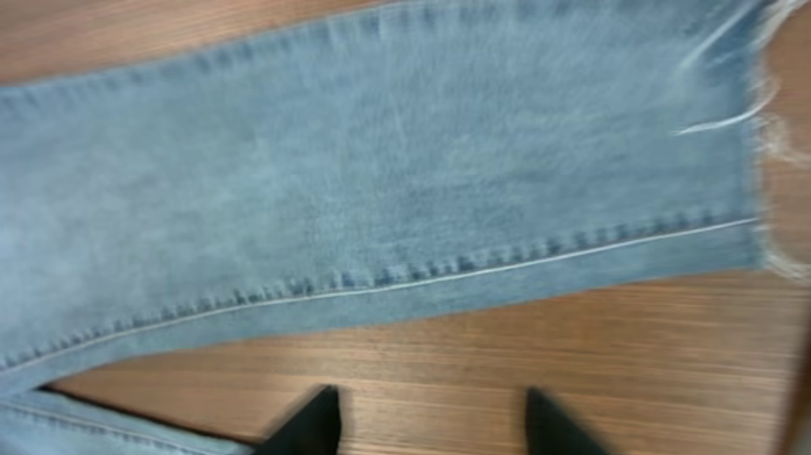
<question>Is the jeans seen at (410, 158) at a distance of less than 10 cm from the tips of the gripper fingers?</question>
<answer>No.</answer>
